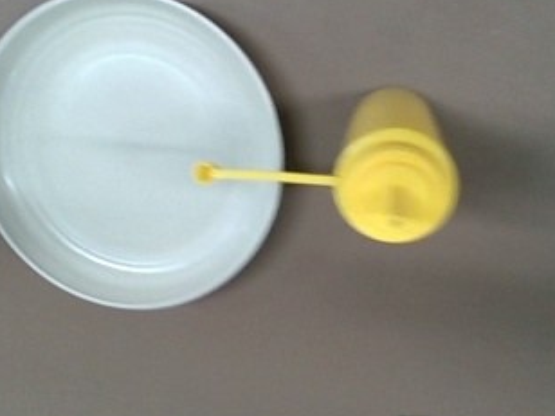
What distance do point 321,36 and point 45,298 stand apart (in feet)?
0.853

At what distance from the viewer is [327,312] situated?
1.476 feet

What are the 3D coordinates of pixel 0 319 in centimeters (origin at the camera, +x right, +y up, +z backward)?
(-19.8, -8.0, -49.3)

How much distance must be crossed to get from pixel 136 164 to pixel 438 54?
0.195 metres

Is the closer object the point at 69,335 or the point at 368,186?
the point at 368,186

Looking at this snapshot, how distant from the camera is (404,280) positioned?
0.435 metres

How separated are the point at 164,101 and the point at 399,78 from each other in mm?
141

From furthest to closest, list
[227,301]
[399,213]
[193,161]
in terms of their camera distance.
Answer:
[227,301], [193,161], [399,213]

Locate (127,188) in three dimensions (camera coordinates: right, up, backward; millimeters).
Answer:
(-97, 13, -443)

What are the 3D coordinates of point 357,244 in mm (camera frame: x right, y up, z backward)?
(49, -22, -434)

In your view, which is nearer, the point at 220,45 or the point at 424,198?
the point at 424,198

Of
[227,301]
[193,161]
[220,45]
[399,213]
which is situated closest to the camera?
[399,213]

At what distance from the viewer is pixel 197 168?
0.424 meters

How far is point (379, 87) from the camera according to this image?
406 millimetres

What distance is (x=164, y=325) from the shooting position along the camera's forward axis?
47.2cm

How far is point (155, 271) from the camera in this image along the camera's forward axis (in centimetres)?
44.7

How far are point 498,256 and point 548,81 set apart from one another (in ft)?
0.346

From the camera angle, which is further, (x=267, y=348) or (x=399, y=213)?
(x=267, y=348)

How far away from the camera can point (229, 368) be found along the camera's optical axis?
1.551 ft

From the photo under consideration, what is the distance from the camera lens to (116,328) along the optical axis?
480 millimetres

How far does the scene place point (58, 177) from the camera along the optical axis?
0.448 metres

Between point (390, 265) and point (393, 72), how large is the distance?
118 millimetres

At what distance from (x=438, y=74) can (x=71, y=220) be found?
0.249 metres
